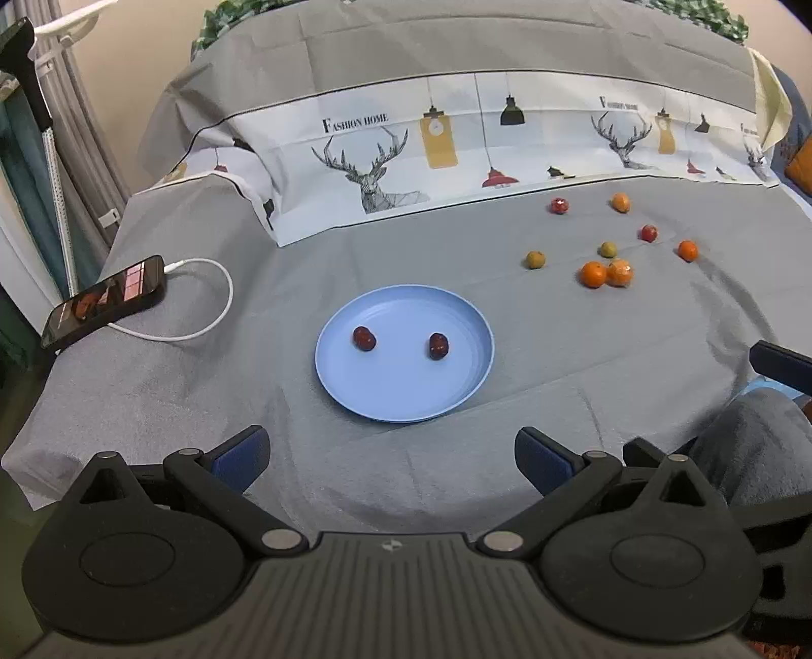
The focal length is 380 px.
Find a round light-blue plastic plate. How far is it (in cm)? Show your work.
Position in the image: (406, 401)
Endpoints: (314, 354), (494, 354)
Apparent span = 494 − 314 = 180 px
Real span ≈ 19.9 cm
Distance from the camera = focal length × real span / apparent span = 380 × 19.9 / 180 = 42.0 cm
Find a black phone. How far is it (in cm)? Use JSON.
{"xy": [104, 302], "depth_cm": 29.7}
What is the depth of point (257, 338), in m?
0.45
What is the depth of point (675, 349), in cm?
38.5
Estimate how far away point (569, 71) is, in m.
0.60
